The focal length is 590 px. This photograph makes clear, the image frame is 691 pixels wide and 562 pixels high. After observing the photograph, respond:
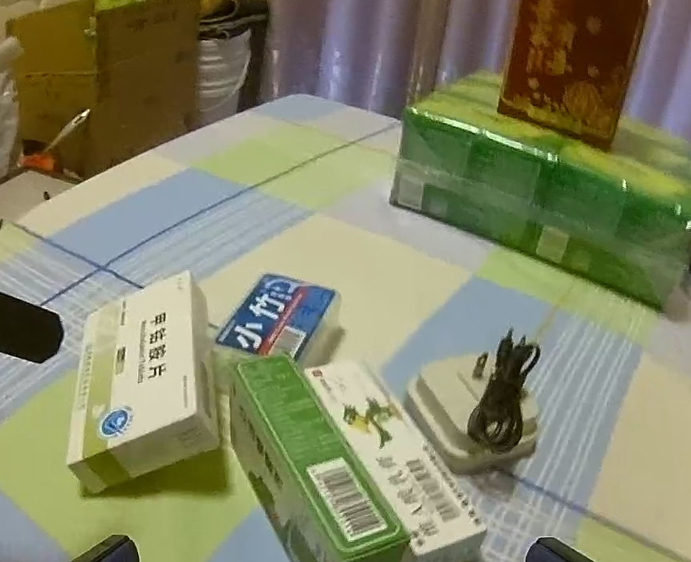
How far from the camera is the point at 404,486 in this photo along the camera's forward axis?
25.6cm

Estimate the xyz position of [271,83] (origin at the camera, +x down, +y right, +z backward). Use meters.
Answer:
(-0.583, -0.208, -1.686)

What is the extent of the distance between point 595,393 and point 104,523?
303 mm

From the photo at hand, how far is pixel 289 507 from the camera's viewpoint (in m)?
0.229

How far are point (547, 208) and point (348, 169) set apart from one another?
0.212 meters

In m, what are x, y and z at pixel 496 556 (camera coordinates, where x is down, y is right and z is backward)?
(0.127, 0.073, -0.256)

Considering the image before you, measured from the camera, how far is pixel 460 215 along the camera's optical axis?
51.3 centimetres

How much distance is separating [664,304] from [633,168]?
0.117 metres

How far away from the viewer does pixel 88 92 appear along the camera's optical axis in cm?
108.1

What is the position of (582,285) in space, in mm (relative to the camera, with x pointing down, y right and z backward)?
(-2, 195, -473)

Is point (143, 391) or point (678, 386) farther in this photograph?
point (678, 386)

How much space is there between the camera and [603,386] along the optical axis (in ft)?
1.219

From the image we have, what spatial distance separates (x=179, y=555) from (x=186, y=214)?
314 millimetres

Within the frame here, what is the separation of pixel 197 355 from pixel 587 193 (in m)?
0.327

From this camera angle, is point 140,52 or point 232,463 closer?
point 232,463

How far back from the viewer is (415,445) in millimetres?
279

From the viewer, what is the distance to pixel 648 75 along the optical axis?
124.3cm

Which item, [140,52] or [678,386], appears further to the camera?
[140,52]

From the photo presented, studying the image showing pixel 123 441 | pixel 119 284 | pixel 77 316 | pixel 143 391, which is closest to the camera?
pixel 123 441

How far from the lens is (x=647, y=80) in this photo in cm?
125.0

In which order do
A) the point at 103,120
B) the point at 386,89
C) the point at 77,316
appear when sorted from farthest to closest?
the point at 386,89 > the point at 103,120 > the point at 77,316

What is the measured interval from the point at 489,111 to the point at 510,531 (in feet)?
1.233

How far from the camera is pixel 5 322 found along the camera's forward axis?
0.172m
